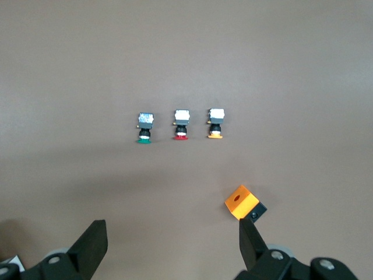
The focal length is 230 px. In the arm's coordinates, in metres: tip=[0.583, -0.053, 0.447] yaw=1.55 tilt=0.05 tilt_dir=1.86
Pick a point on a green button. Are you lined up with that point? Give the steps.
Green button: pixel (145, 128)
Where the gripper would land: (173, 146)
Error right in the picture ≈ -0.072 m
Error up in the picture ≈ 0.051 m
Picture right, in the arm's axes = (cos(yaw), sin(yaw)) = (cos(1.55), sin(1.55)) = (0.021, 1.000)
Picture up, in the arm's axes = (-sin(yaw), cos(yaw)) = (-1.000, 0.021)
Move = error right · picture right + error up · picture up = -0.072 · (0.021, 1.000) + 0.051 · (-1.000, 0.021) = (-0.053, -0.071) m
Target = tip + move = (0.583, -0.053) + (-0.053, -0.071) = (0.530, -0.124) m
Distance to move = √((-0.053)² + (-0.071)²) = 0.089 m
Lined up (within 0.02 m)? 0.089 ≥ 0.02, so no
